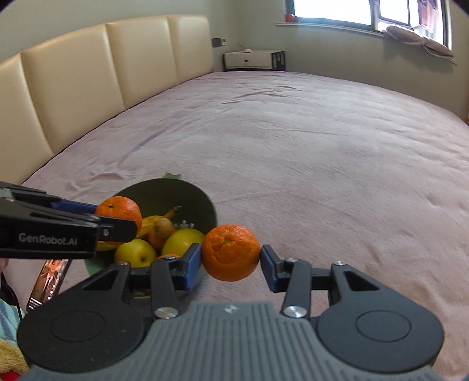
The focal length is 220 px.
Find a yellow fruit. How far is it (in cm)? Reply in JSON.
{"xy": [179, 241], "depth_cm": 27.9}
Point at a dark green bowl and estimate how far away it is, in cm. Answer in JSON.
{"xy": [155, 196], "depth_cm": 34.9}
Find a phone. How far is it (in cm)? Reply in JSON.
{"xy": [51, 277], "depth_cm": 27.8}
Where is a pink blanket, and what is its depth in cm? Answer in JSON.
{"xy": [355, 173], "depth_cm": 41.9}
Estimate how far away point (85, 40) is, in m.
0.646
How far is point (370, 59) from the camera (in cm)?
144.1
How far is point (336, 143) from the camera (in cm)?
52.6
